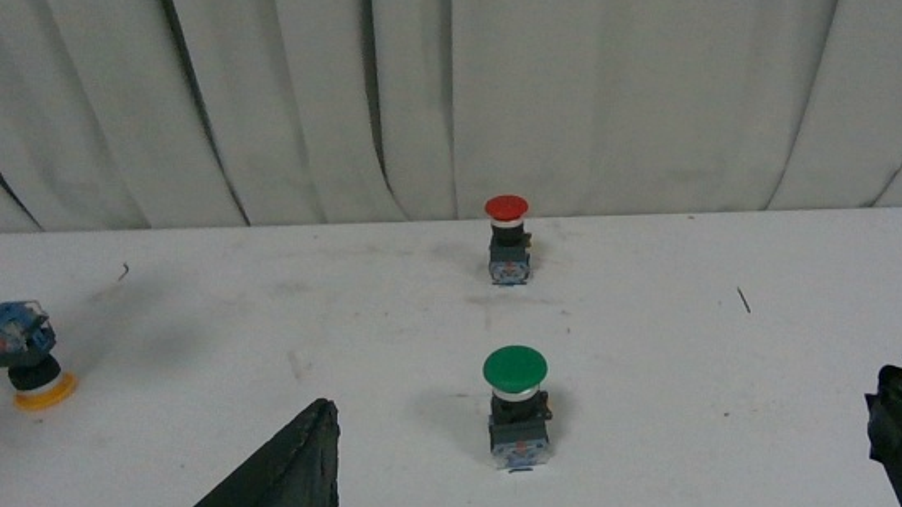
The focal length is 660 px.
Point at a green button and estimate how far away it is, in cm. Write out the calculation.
Position in the image: (514, 369)
Edge pixels: (483, 369), (545, 369)
Apparent size = 545 - 483 = 62 px
Physical size ≈ 3.8 cm
Depth = focal length · physical size / apparent size = 660 · 3.8 / 62 = 40.5 cm
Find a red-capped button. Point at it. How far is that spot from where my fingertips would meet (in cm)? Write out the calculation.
Where the fingertips would meet: pixel (578, 402), depth ≈ 10.0 cm
Red-capped button: pixel (506, 206), depth ≈ 58.4 cm
Forward = object depth - fingertip depth = 58.4 - 10.0 = 48.4 cm
Right of the fingertips ≈ -2.7 cm
Down from the fingertips ≈ -6.6 cm
Straight-line distance = √(forward² + right² + down²) = √(48.4² + (-2.7)² + (-6.6)²) = 48.9 cm
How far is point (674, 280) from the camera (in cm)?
60.7
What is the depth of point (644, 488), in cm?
40.8
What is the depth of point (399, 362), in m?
0.519
